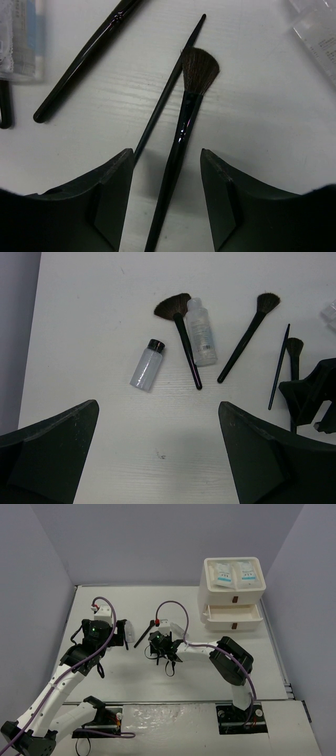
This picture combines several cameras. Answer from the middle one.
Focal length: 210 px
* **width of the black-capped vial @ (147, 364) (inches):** 1.4
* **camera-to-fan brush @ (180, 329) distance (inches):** 14.9
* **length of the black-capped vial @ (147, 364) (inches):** 3.5
